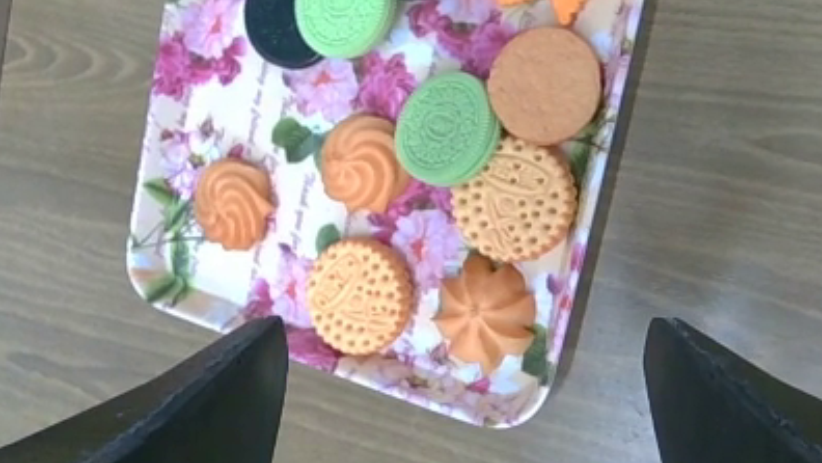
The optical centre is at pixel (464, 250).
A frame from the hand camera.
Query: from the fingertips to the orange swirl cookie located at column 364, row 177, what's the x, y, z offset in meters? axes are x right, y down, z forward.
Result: (-0.039, -0.046, 0.176)
